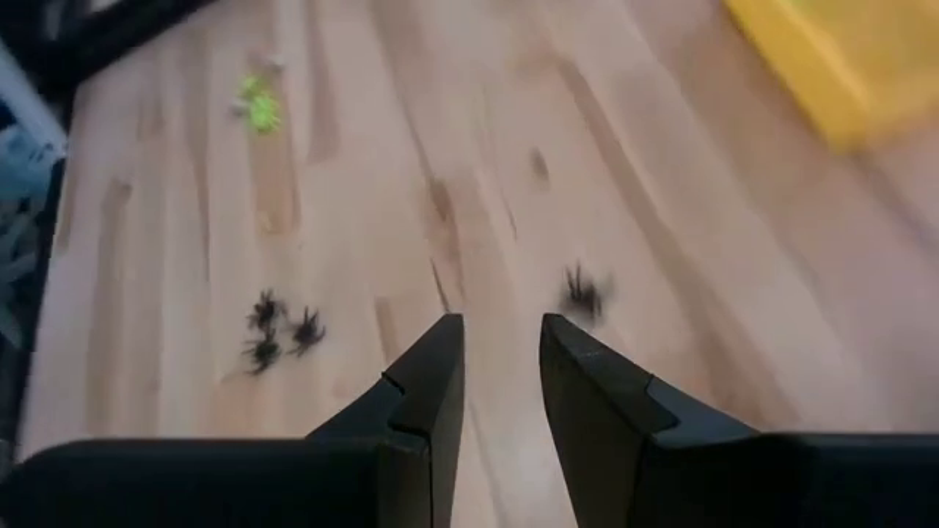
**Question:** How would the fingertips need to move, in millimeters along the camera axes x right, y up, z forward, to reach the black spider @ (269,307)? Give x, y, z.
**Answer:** (-146, -13, 220)

